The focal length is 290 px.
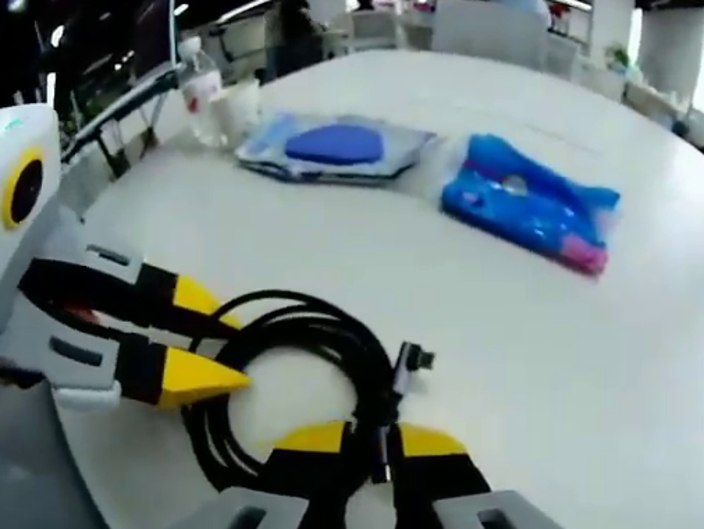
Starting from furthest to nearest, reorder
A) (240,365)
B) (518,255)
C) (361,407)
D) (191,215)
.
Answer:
(191,215) > (518,255) > (240,365) > (361,407)

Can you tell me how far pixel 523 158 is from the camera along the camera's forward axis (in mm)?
188

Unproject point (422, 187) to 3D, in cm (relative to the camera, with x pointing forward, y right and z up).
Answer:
(23.5, 5.8, 6.5)

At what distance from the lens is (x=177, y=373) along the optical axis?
0.104 m

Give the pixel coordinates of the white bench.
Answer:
(660, 358)

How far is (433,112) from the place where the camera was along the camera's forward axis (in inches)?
13.97

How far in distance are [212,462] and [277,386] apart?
0.182 ft

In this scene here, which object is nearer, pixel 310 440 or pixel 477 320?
pixel 310 440

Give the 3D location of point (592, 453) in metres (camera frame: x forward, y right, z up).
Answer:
(0.086, 0.120, -0.091)

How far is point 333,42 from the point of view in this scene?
2.799m

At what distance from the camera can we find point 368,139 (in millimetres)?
279

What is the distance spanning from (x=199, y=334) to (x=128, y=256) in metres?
0.057

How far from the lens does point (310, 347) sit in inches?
5.95

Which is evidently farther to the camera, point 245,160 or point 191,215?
point 245,160

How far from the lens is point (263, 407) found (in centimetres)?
13.3

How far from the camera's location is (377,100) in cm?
40.6

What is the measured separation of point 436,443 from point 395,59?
894 mm

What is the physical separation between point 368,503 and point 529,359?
10.8 centimetres
